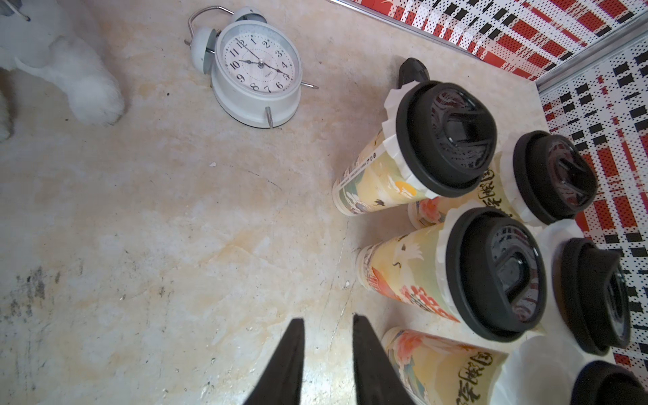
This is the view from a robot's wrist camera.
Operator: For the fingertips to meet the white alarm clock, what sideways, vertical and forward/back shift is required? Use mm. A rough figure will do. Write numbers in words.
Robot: Ninety-seven millimetres left, one hundred nine millimetres up, two hundred sixty-two millimetres forward.
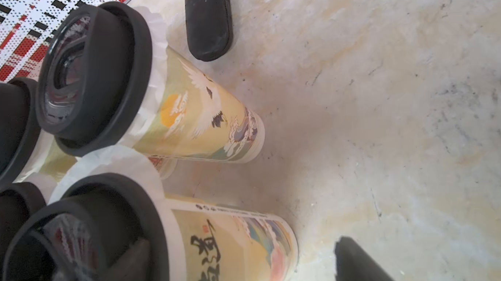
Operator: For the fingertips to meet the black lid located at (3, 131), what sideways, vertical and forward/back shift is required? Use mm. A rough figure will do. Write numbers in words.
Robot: One hundred seventy-five millimetres left, two millimetres up, ninety-three millimetres forward.
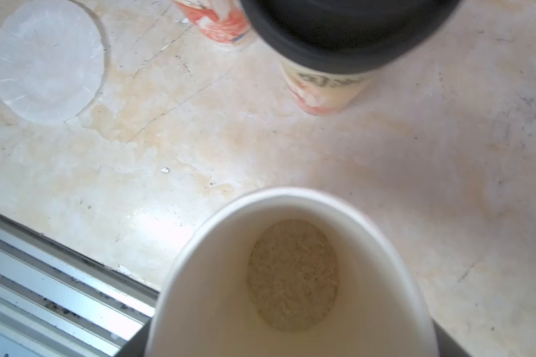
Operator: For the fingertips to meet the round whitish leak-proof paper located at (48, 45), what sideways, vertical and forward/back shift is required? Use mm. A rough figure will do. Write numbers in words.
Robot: Two hundred forty-seven millimetres left, sixty-nine millimetres up, two hundred thirty-six millimetres forward.
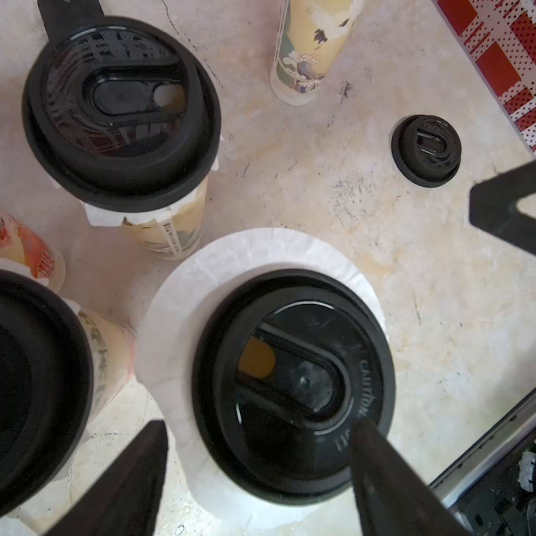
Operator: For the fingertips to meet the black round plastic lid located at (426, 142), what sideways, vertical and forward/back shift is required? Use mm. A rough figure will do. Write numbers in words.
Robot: Two hundred six millimetres right, forty-seven millimetres up, three hundred twenty-six millimetres forward.
